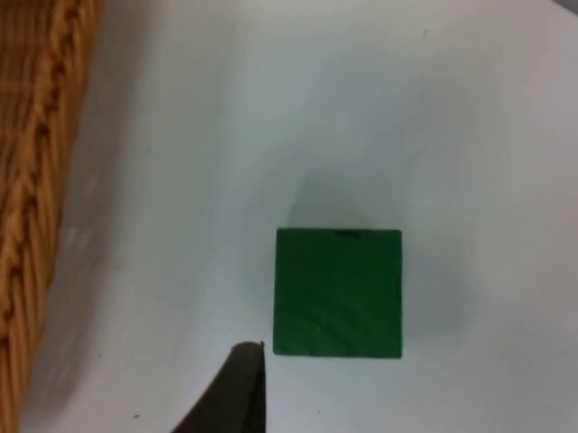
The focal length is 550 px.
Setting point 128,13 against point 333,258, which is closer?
point 333,258

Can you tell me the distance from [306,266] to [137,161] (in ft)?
0.368

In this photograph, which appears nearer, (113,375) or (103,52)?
(113,375)

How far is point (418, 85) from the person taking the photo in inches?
10.87

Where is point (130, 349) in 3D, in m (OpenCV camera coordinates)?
(-0.075, 0.056, 0.262)

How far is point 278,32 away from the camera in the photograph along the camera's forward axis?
282mm

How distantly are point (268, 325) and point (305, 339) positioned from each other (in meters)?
0.054

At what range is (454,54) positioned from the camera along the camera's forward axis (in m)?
0.278

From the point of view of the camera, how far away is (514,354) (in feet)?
0.845

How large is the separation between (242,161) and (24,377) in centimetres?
13.5

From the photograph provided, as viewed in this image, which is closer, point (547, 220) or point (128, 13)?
point (547, 220)

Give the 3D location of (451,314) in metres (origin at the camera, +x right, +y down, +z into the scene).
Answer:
(0.077, 0.039, 0.261)

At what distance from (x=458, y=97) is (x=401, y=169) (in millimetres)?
46

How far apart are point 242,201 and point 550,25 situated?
0.178 m

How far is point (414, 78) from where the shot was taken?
0.907ft

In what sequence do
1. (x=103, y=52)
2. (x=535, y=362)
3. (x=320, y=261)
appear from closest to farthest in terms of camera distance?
1. (x=320, y=261)
2. (x=535, y=362)
3. (x=103, y=52)

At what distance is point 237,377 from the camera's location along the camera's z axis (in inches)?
3.88

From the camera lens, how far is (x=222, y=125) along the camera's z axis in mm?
276

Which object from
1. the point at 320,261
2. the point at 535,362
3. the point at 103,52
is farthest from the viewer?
the point at 103,52

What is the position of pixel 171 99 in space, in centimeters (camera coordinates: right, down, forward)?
(-5.9, -6.7, 27.9)

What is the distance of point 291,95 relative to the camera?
0.910 ft

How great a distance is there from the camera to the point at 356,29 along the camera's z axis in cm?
28.1

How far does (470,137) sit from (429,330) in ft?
0.316
